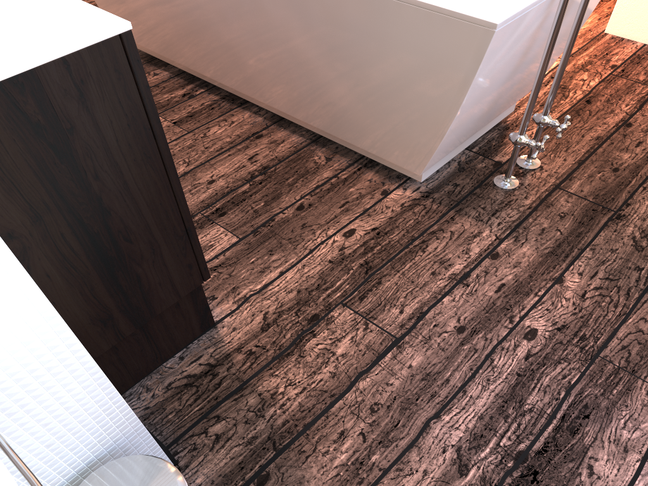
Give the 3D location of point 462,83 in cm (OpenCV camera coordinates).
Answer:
(37, -48, 149)

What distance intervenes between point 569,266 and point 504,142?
2.15 feet

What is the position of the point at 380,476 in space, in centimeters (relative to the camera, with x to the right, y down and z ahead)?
(13, 49, 130)

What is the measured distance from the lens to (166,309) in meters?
1.38

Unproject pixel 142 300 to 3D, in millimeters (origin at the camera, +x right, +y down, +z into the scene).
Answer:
(-412, 81, 1275)

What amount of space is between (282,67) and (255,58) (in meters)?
0.14

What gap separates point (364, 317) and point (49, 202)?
0.90 m

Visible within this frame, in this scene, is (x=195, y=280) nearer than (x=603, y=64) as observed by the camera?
Yes

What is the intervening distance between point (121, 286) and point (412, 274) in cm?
86

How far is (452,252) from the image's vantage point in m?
1.76

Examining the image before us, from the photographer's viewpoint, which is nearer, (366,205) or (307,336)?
(307,336)

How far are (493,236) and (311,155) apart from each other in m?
0.75

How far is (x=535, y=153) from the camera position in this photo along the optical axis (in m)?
1.80

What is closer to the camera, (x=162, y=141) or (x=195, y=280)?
(x=162, y=141)

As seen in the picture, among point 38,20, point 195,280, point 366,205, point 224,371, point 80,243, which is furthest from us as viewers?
point 366,205

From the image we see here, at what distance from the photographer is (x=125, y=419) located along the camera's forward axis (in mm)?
1061

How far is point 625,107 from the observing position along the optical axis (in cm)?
230

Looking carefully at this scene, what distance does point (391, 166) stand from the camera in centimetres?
201

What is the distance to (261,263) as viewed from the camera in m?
1.74

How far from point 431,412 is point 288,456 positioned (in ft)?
1.21

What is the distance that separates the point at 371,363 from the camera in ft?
4.90

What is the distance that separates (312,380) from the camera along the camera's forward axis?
1.46 metres

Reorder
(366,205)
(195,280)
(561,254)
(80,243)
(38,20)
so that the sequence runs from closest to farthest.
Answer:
1. (38,20)
2. (80,243)
3. (195,280)
4. (561,254)
5. (366,205)
